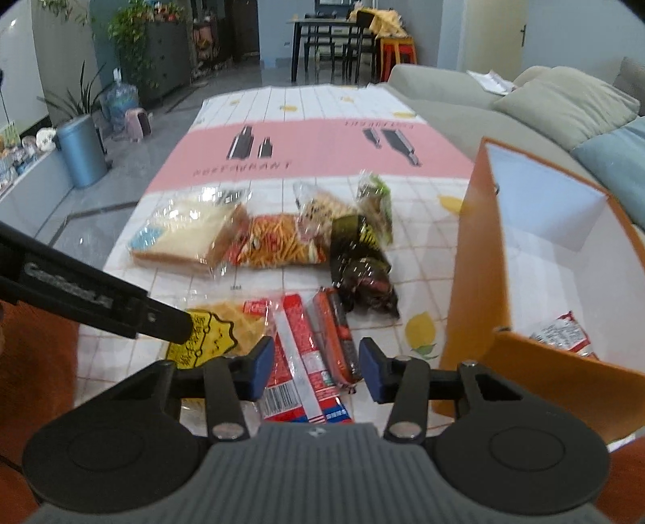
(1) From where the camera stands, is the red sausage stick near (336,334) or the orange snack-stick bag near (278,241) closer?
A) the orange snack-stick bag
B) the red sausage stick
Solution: B)
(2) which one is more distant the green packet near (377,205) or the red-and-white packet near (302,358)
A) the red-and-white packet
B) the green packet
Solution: B)
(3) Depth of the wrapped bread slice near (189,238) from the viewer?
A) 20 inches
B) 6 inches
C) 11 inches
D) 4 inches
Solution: C)
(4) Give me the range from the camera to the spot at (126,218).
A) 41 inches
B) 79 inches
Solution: A)
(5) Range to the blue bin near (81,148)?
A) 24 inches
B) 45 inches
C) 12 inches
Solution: B)
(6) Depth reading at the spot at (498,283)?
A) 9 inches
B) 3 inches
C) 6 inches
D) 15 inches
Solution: C)
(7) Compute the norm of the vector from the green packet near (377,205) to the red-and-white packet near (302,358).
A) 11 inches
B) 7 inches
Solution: B)
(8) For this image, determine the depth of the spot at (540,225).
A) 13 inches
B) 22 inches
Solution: A)
